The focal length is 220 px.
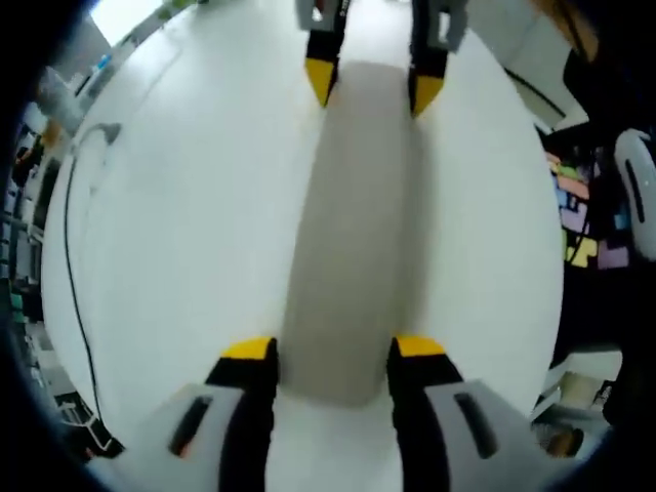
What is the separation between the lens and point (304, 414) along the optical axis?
0.350 ft

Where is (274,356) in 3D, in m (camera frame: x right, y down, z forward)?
(-0.029, 0.055, 0.089)

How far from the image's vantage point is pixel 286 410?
10.7cm

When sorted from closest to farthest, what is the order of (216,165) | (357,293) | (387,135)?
(357,293) < (387,135) < (216,165)

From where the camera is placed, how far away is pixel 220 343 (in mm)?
116

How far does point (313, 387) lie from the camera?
0.282ft

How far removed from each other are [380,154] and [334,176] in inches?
1.21

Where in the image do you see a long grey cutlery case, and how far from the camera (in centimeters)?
(355, 227), 10.1 centimeters

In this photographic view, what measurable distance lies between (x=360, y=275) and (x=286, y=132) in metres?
0.117

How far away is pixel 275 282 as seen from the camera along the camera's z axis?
0.405 ft

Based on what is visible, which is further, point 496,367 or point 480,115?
point 480,115

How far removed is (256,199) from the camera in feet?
0.437

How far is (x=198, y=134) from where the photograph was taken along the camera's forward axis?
147mm

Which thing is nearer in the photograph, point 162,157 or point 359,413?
point 359,413

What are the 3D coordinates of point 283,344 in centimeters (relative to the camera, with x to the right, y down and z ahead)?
(-2.5, 4.9, 9.2)

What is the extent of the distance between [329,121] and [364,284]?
0.321 ft

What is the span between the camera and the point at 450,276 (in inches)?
4.79

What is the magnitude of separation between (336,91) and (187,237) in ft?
0.492
